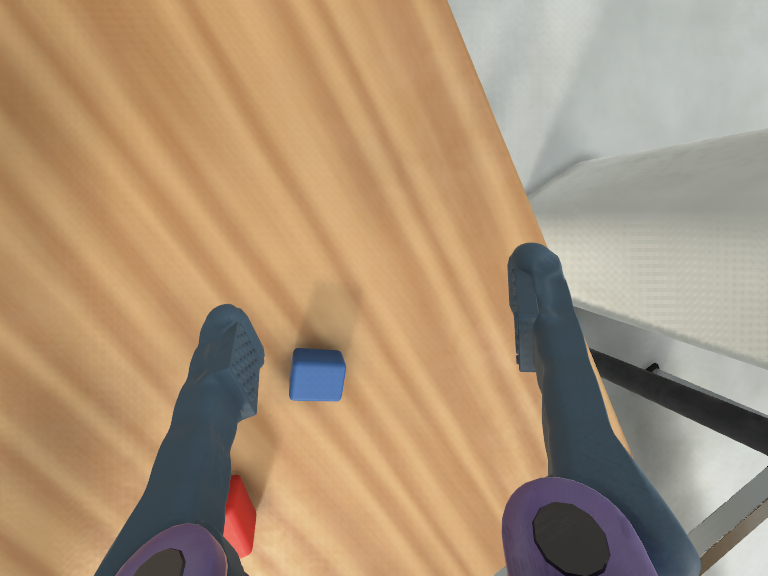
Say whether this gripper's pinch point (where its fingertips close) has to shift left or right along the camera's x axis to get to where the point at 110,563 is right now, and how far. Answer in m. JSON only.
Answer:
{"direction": "left", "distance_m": 0.046}

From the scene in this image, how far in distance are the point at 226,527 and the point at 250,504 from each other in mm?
46

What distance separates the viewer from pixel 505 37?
1.049m

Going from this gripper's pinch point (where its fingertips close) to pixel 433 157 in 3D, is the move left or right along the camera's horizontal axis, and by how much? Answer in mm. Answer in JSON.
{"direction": "right", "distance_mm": 53}

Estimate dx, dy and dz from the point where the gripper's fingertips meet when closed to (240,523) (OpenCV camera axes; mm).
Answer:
(-133, 216, 184)

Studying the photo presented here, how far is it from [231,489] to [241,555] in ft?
0.194

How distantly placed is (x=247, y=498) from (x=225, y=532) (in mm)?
42

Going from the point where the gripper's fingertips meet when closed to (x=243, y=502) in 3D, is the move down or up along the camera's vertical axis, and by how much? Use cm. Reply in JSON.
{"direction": "down", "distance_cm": 20.9}

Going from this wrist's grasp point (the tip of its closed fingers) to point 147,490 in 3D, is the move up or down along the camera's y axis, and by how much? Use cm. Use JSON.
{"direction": "down", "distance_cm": 3.7}

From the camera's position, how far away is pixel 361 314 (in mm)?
355

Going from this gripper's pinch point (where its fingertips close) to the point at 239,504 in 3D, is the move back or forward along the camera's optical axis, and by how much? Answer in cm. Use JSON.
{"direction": "forward", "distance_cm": 19.4}

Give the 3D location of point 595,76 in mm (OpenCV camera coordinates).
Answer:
(722, -722, 1155)

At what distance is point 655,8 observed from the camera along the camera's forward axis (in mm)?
1160

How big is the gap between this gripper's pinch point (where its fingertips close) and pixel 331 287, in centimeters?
21.2

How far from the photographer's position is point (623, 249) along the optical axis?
81.6 centimetres

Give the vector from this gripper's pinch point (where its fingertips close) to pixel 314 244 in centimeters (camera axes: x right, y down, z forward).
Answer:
(-6.5, -4.9, 19.3)

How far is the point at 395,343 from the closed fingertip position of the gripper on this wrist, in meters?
0.244

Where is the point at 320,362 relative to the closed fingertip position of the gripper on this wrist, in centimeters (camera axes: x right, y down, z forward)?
(-5.7, 6.3, 18.1)

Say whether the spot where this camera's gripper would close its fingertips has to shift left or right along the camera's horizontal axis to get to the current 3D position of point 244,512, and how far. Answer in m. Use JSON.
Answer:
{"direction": "left", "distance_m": 0.136}

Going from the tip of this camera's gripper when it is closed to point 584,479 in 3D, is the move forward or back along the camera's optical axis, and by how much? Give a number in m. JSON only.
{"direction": "back", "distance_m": 0.080}
